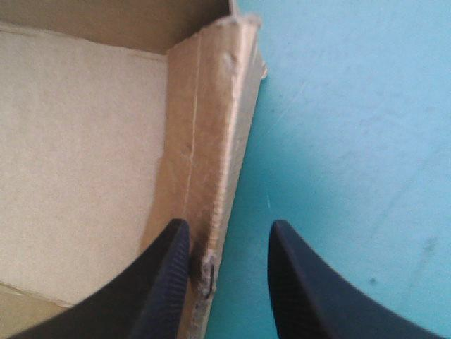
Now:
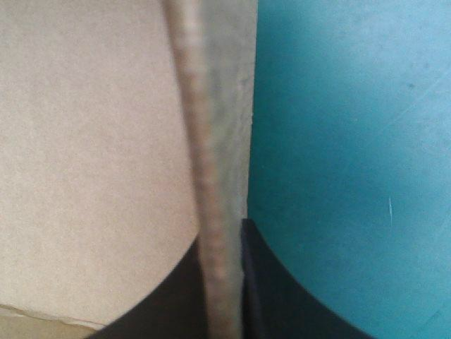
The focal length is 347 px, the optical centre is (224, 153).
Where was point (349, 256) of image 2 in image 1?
[242, 248]
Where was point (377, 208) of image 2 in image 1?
[257, 207]
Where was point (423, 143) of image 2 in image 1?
[281, 154]
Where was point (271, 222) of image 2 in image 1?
hidden
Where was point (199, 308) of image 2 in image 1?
on the gripper
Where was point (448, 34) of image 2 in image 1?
[286, 78]
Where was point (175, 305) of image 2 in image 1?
on the gripper
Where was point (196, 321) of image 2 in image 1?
on the gripper
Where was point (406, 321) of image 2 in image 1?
hidden
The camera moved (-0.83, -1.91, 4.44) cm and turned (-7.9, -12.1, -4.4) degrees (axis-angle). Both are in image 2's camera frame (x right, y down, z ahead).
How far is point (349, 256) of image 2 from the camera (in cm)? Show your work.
In image 1: (242, 248)
Lens distortion: small
Without the rotation = (242, 248) rotated by (7.9, 12.1, 4.4) degrees = (310, 204)
Parallax in y = 204 - 256 = -52 px
Pixels from centre = 204 - 153 = 51 px
Depth = (focal length × move down - pixels from centre × move ahead) / parallax = (347 × (-1.91) - 51 × 4.44) / (-52) = (-662.77 - 226.44) / (-52) = -889.21 / (-52) = 17.1 cm
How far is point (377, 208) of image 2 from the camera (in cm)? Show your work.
In image 1: (257, 207)
Lens distortion: small
Without the rotation = (257, 207) rotated by (7.9, 12.1, 4.4) degrees = (330, 165)
Parallax in x = 330 - 377 = -47 px
Pixels from centre = 330 - 224 = 106 px
Depth = (focal length × move right - pixels from centre × move ahead) / parallax = (347 × (-0.83) - 106 × 4.44) / (-47) = (-288.01 - 470.64) / (-47) = -758.65 / (-47) = 16.1 cm
